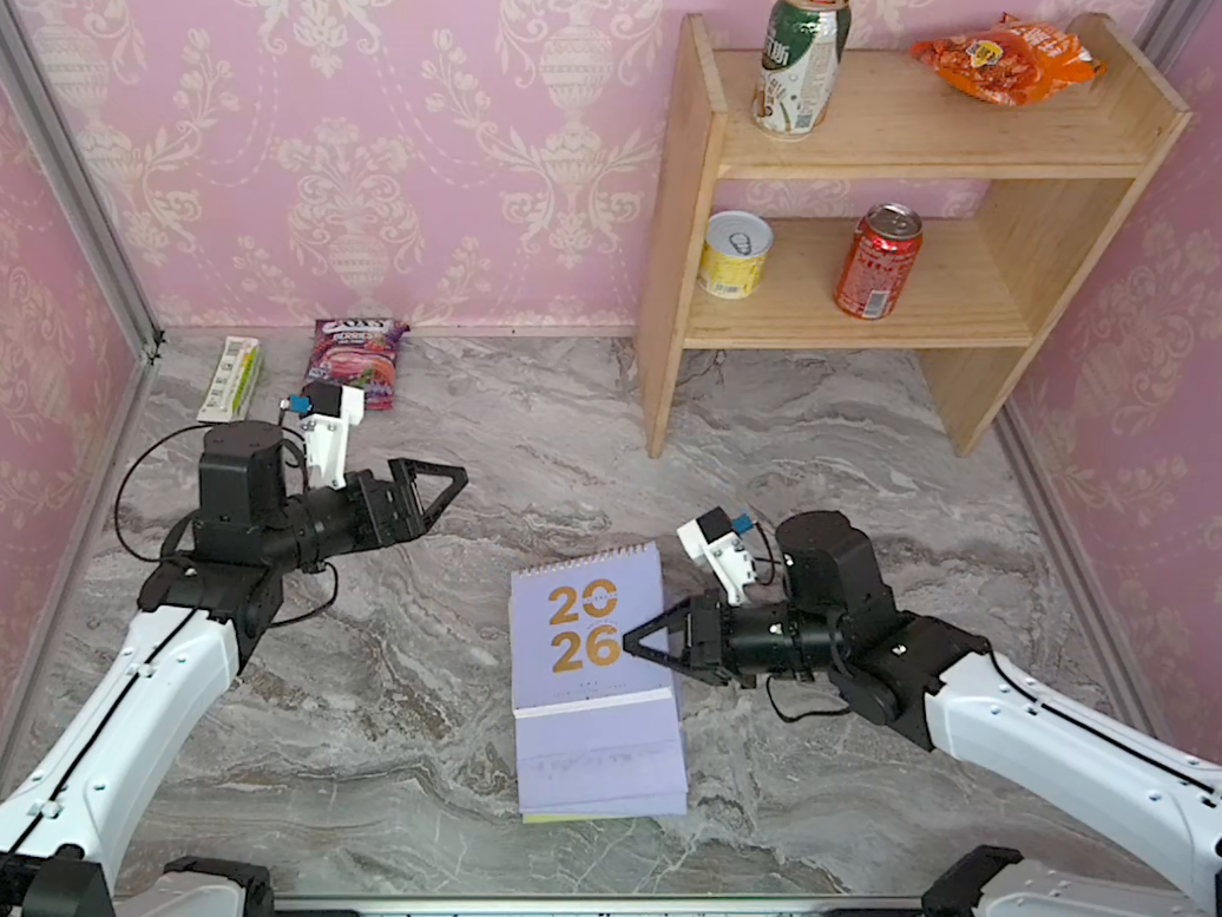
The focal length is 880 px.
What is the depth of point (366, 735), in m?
0.881
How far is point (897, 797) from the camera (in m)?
0.842
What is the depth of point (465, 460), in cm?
109.2
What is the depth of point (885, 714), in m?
0.604
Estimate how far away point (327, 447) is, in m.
0.735
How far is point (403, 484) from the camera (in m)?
0.702
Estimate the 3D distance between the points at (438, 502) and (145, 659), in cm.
26.9
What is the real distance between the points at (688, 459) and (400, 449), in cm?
36.3
